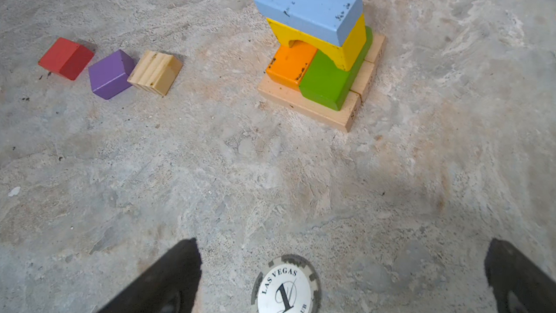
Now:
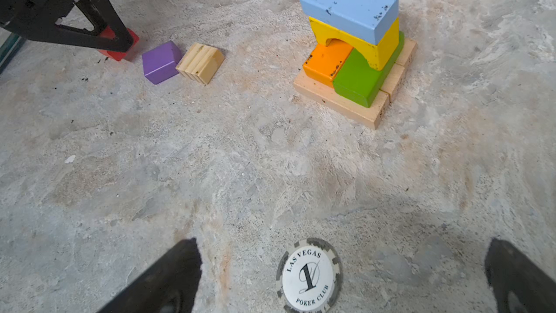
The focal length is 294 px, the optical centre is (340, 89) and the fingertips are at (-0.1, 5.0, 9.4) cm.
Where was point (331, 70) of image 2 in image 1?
[296, 74]
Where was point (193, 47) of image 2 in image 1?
[145, 55]
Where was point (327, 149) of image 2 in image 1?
[298, 157]
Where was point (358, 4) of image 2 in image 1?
[318, 3]
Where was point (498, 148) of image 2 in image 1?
[473, 143]
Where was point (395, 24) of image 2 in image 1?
[361, 20]
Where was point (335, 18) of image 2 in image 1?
[294, 20]
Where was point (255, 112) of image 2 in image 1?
[219, 122]
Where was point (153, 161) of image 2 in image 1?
[110, 186]
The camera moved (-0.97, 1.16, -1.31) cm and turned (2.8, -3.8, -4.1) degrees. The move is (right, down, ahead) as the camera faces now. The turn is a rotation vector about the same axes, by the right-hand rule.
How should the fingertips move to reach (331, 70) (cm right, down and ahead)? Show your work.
Same point in image 1: (296, 74)
Lens distortion: small
With the camera's turn undone = (296, 74) rotated by (-2.8, 3.8, 4.1) degrees = (316, 86)
Disparity in y = 86 − 70 = 16 px
Pixels from centre = 86 − 89 = -3 px
Depth = (focal length × move down − pixels from centre × move ahead) / disparity = (294 × 1.16 − (-3) × (-1.31)) / 16 = (341.04 − 3.93) / 16 = 337.11 / 16 = 21.1 cm
Right of the camera ≈ -0.7 cm
Down from the camera ≈ -1.2 cm
Offset = (right, down, depth) − fingertips = (-0.7, -1.2, 21.1) − (-0.1, 5.0, 9.4) = (-0.6, -6.2, 11.7) cm
Would closing now pinch that exact spot? no
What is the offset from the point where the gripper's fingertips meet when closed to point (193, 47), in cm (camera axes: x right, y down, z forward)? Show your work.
Same point in image 1: (145, 55)
Lens distortion: small
With the camera's turn undone = (145, 55) rotated by (-2.8, 3.8, 4.1) degrees = (175, 58)
Disparity in x = 175 − 193 = -18 px
Pixels from centre = 175 − 340 = -165 px
Depth = (focal length × move right − pixels from centre × move ahead) / disparity = (294 × (-0.97) − (-165) × (-1.31)) / (-18) = (-285.18 − 216.15) / (-18) = -501.33 / (-18) = 27.9 cm
Right of the camera ≈ -13.9 cm
Down from the camera ≈ -3.8 cm
Offset = (right, down, depth) − fingertips = (-13.9, -3.8, 27.9) − (-0.1, 5.0, 9.4) = (-13.8, -8.8, 18.5) cm
Would closing now pinch that exact spot? no
